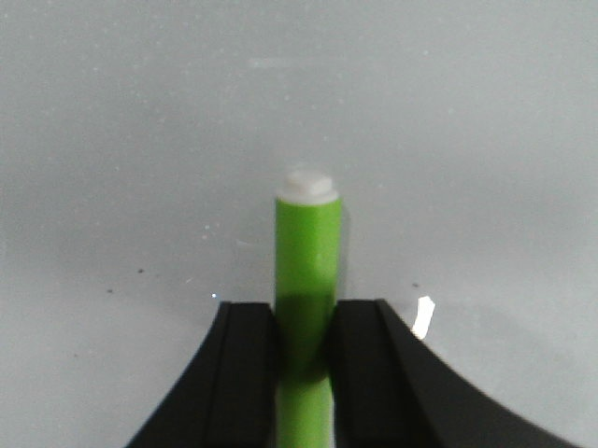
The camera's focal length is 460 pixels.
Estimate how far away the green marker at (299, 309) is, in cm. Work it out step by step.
Actual size ~ 1.3 cm
Endpoints: (275, 309), (333, 309)
Apparent size = 333 - 275 = 58 px
Distance = focal length * actual size / apparent size = 460 * 1.3 / 58 = 10.3 cm
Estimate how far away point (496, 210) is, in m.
0.110
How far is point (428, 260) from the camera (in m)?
0.114
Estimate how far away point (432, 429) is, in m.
0.070
